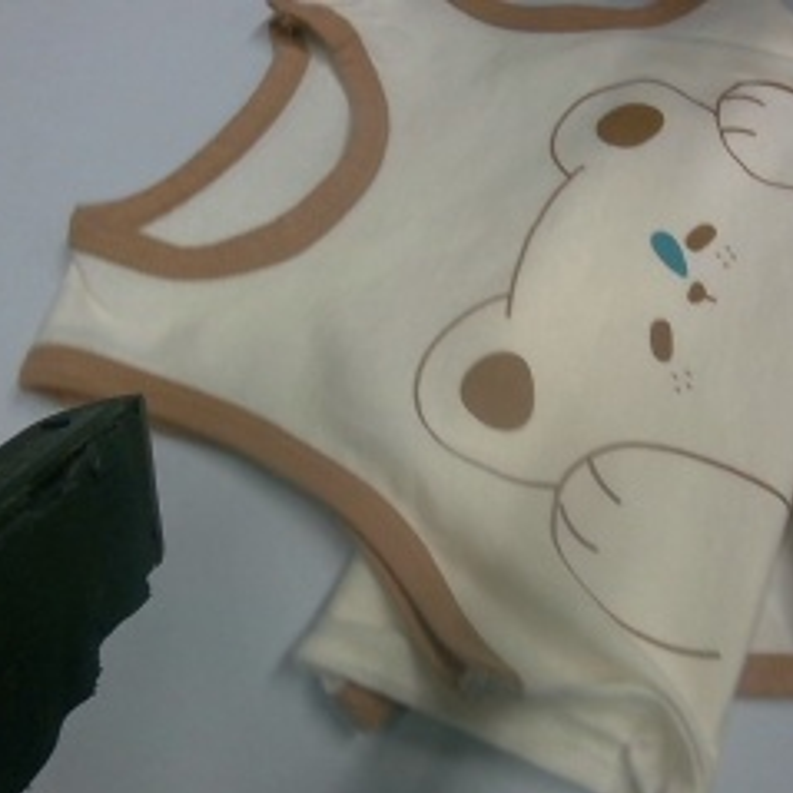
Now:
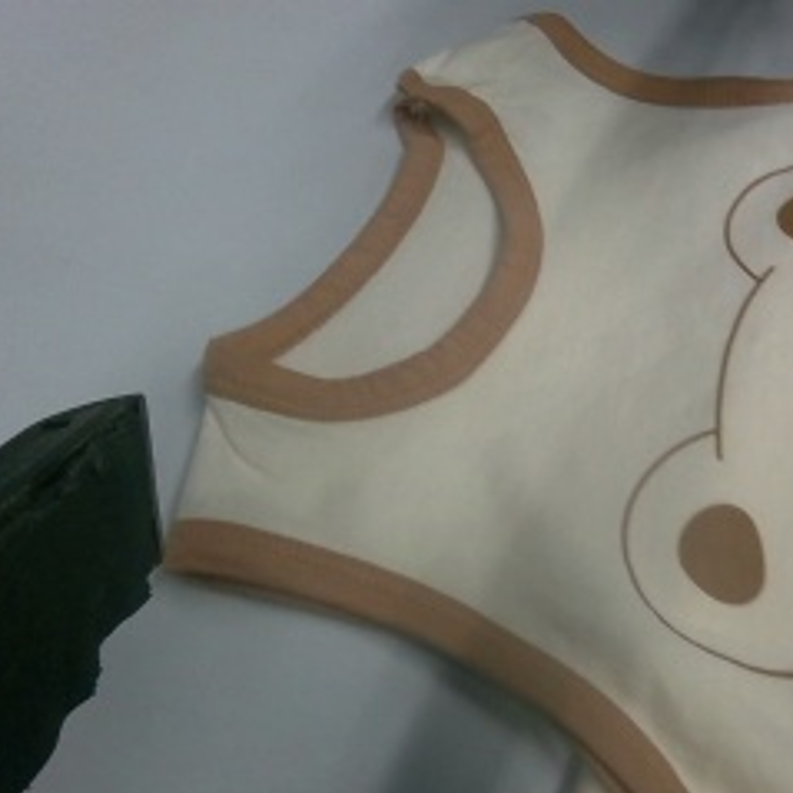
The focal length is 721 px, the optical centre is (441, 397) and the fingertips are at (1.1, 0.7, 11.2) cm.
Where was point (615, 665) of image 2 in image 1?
[392, 472]
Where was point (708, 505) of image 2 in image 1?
[492, 353]
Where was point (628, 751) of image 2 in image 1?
[394, 539]
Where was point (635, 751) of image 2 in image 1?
[400, 539]
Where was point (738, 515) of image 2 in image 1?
[516, 362]
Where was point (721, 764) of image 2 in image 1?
[469, 551]
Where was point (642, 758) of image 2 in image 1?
[405, 544]
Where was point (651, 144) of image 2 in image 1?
[498, 61]
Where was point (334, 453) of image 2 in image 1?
[179, 304]
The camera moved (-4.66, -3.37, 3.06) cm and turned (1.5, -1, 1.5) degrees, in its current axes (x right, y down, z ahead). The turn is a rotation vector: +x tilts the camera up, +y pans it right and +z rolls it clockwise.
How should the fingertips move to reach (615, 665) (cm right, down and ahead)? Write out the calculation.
In image 1: (392, 472)
Lens distortion: small
Corrected for the turn = (392, 472) rotated by (-1.5, 1, -1.5) degrees = (407, 492)
Parallax in x = 407 - 615 = -208 px
Pixels from centre = 407 - 441 = -34 px
Depth = (focal length * move right - pixels from centre * move ahead) / parallax = (721 * (-4.66) - (-34) * 3.06) / (-208) = (-3359.86 - (-104.04)) / (-208) = -3255.82 / (-208) = 15.7 cm
Right of the camera = (x - centre x) * depth / focal length = (615 - 441) * 15.7 / 721 = 3.8 cm
Down from the camera = (y - centre y) * depth / focal length = (665 - 397) * 15.7 / 721 = 5.8 cm
From the fingertips = (right, down, depth) - fingertips = (3.8, 5.8, 15.7) - (1.1, 0.7, 11.2) = (2.7, 5.1, 4.5) cm
Would the fingertips close on that exact spot? no
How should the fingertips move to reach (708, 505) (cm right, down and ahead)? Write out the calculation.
In image 1: (492, 353)
Lens distortion: small
Corrected for the turn = (492, 353) rotated by (-1.5, 1, -1.5) degrees = (504, 370)
Parallax in x = 504 - 708 = -204 px
Pixels from centre = 504 - 441 = 63 px
Depth = (focal length * move right - pixels from centre * move ahead) / parallax = (721 * (-4.66) - 63 * 3.06) / (-204) = (-3359.86 - 192.78) / (-204) = -3552.64 / (-204) = 17.4 cm
Right of the camera = (x - centre x) * depth / focal length = (708 - 441) * 17.4 / 721 = 6.4 cm
Down from the camera = (y - centre y) * depth / focal length = (505 - 397) * 17.4 / 721 = 2.6 cm
From the fingertips = (right, down, depth) - fingertips = (6.4, 2.6, 17.4) - (1.1, 0.7, 11.2) = (5.3, 1.9, 6.2) cm
Would the fingertips close on that exact spot? no
